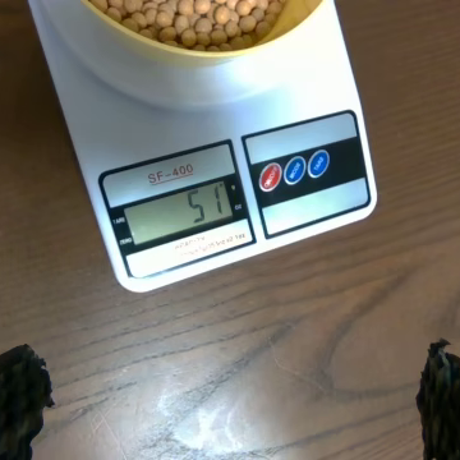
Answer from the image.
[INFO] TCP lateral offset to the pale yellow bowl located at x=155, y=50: Left 3 cm
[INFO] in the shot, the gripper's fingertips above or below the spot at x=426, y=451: Above
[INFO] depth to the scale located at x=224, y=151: 21 cm
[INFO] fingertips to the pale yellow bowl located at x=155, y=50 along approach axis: 9 cm
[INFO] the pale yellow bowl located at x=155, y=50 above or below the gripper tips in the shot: Above
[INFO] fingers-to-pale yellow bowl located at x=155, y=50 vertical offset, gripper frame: Up 6 cm
